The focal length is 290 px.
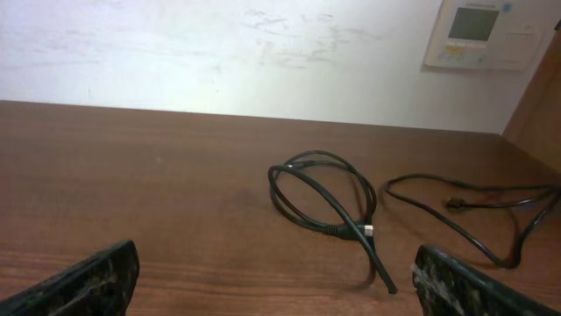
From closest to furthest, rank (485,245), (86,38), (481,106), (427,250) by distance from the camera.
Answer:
(427,250), (485,245), (86,38), (481,106)

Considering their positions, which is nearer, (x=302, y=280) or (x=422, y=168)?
(x=302, y=280)

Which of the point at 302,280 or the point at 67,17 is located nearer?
the point at 302,280

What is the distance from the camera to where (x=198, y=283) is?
26.8 cm

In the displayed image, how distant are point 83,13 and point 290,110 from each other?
1.394ft

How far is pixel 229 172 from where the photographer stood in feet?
1.415

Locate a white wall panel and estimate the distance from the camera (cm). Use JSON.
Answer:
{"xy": [491, 36], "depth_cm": 53.9}

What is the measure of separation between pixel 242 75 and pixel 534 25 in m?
0.565

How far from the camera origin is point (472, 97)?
61.0cm

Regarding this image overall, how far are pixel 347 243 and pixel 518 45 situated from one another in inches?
21.71

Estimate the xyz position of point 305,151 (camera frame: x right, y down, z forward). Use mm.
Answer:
(48, -9, 509)

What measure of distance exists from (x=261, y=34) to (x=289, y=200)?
1.085 feet

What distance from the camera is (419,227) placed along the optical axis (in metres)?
0.359

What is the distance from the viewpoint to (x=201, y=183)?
1.319ft

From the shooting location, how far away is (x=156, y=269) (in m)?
0.277

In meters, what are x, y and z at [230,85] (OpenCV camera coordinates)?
(-0.099, -0.146, 0.586)

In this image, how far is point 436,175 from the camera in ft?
1.521

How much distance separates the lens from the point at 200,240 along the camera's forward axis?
314mm
